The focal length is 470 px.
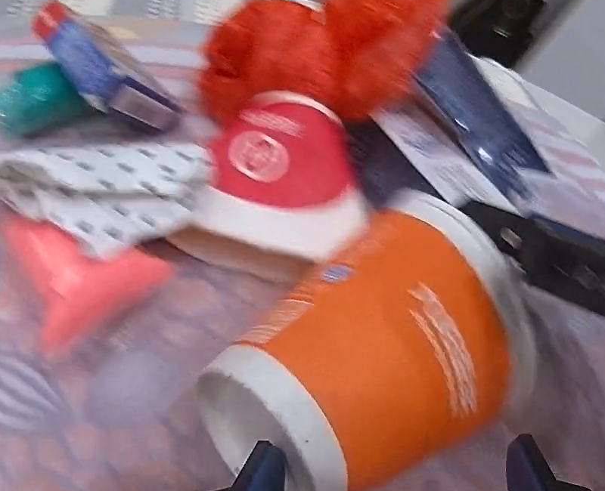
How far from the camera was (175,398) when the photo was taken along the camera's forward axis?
150 mm

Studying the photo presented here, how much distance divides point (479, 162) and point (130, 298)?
20.1 cm

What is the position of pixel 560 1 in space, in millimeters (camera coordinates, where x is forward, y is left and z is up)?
(1711, -1090, 1206)

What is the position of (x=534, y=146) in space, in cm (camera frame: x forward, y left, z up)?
(25.5, -13.6, 6.5)

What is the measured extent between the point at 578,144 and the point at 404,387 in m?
0.505

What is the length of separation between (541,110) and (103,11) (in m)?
0.521

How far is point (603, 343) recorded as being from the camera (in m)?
0.259

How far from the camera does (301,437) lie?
10.9 cm

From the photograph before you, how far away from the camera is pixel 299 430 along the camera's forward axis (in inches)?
4.31

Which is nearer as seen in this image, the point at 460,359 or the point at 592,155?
the point at 460,359

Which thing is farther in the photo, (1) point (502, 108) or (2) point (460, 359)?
(1) point (502, 108)

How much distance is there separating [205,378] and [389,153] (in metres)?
0.161

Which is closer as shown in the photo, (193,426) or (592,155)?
(193,426)

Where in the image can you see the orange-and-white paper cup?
[376,353]

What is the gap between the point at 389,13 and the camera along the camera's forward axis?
0.701 ft

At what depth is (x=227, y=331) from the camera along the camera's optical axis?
0.175m

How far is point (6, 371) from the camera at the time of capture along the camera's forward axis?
133mm

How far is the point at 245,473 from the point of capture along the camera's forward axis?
96mm
